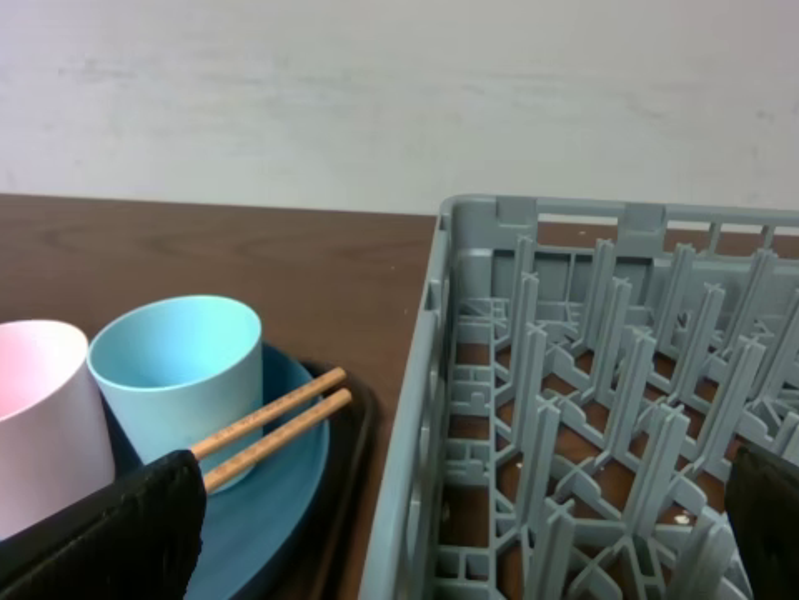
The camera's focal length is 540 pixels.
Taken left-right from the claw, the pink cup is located 17.7 cm left.
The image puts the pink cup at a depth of 21.7 cm.
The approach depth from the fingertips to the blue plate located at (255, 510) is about 13.0 cm.
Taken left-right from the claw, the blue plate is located 10.1 cm left.
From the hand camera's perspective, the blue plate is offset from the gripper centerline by 14.0 cm down.
